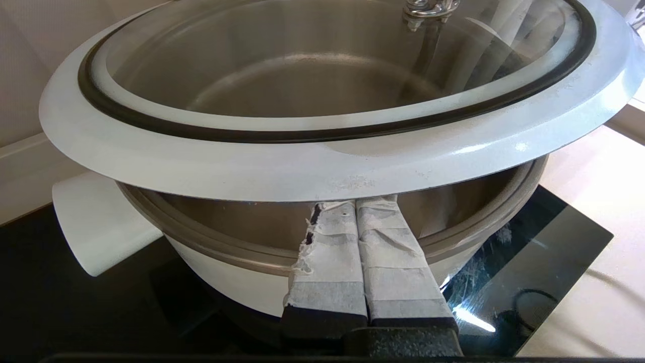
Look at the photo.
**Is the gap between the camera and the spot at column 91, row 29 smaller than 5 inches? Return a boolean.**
False

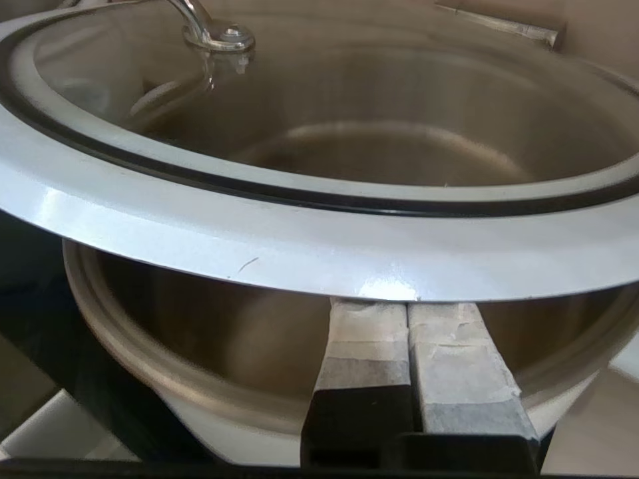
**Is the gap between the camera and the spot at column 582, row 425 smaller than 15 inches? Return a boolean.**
True

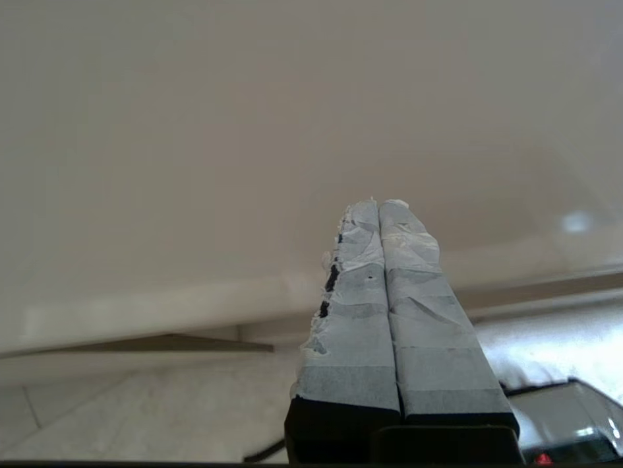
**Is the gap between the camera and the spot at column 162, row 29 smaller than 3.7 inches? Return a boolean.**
False

